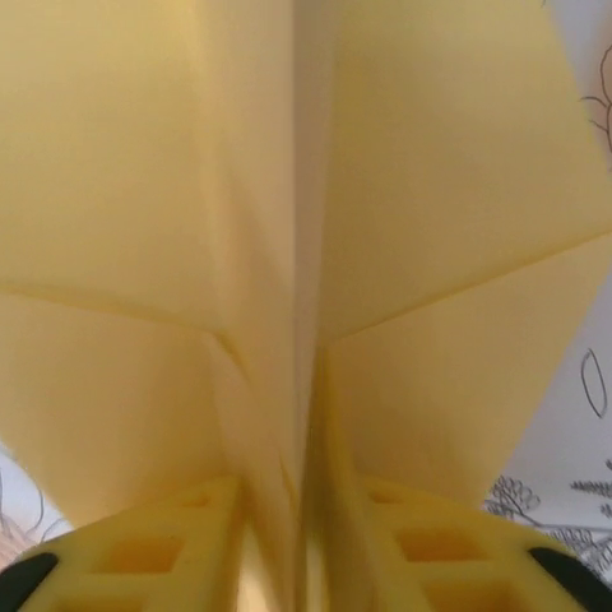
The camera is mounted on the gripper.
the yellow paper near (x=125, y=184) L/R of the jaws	Left.
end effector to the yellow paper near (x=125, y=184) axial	2 cm.
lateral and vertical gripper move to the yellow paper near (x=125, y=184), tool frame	3 cm to the left, 5 cm up.
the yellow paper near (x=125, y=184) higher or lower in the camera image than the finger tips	Higher.
